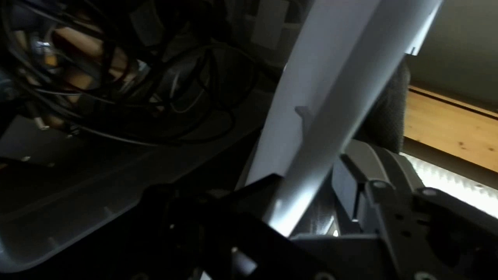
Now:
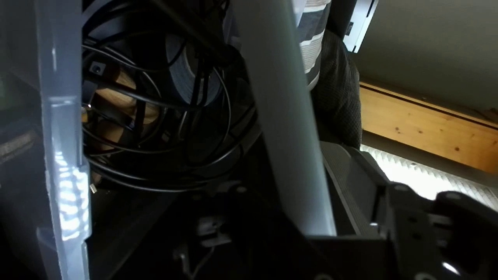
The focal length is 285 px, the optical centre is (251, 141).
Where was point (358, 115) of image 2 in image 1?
[400, 116]
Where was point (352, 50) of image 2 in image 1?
[410, 52]
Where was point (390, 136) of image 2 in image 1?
[452, 152]
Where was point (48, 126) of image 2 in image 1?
out of view
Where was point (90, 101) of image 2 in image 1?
[48, 39]
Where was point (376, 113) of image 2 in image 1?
[436, 124]
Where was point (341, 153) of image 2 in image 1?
[366, 151]
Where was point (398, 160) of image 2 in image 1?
[460, 179]
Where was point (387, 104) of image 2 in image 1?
[450, 114]
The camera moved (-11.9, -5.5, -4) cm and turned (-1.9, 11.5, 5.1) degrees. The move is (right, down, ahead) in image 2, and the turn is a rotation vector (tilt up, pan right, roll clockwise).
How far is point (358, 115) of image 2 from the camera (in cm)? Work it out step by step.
In image 1: (400, 116)
Lens distortion: small
Corrected for the turn = (400, 116) rotated by (1.9, -11.5, -5.1) degrees = (331, 99)
Shift in x = 331 - 358 = -27 px
Pixels from centre = 331 - 251 = 80 px
Depth = (focal length * move right - pixels from centre * move ahead) / shift = (285 * (-11.9) - 80 * (-4)) / (-27) = (-3391.5 - (-320)) / (-27) = -3071.5 / (-27) = 113.8 cm
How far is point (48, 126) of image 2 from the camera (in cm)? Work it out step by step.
In image 1: out of view, so can't triangulate
Depth: about 13.0 cm
